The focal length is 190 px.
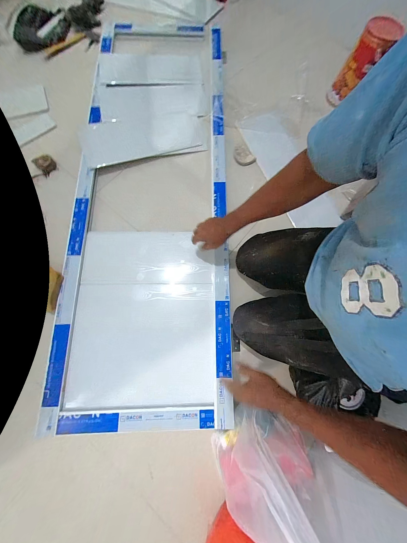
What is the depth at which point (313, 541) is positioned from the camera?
0.40m

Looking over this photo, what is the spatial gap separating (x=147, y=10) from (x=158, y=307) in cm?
164.7

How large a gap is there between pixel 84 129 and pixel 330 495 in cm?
151.0

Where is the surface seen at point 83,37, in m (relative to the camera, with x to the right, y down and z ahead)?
(-0.606, -1.178, 0.953)

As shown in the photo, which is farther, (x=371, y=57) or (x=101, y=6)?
(x=101, y=6)

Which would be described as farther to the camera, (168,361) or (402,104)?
(168,361)

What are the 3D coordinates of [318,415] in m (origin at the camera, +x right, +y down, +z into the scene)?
(0.218, 0.273, 0.357)

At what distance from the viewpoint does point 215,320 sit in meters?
0.66

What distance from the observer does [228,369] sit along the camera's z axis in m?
0.61

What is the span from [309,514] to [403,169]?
0.73 m

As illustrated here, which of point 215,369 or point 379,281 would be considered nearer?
point 379,281

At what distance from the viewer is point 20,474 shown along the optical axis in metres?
0.92

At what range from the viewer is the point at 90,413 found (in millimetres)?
569

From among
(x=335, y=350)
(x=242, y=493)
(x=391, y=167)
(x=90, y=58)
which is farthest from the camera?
(x=90, y=58)

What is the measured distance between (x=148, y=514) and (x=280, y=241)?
1.31 meters

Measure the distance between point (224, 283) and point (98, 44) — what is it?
1.41m

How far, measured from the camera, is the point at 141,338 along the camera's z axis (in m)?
0.66

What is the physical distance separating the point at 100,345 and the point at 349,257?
73.6 cm

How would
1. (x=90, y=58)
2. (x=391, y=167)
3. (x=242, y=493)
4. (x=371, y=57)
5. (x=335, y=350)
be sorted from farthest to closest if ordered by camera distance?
(x=90, y=58) > (x=371, y=57) > (x=242, y=493) > (x=335, y=350) > (x=391, y=167)

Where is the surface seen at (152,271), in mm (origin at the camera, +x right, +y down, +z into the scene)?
(-189, -1, 698)

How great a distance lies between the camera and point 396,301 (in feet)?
0.62

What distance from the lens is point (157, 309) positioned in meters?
0.68

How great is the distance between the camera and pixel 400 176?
18.5 centimetres
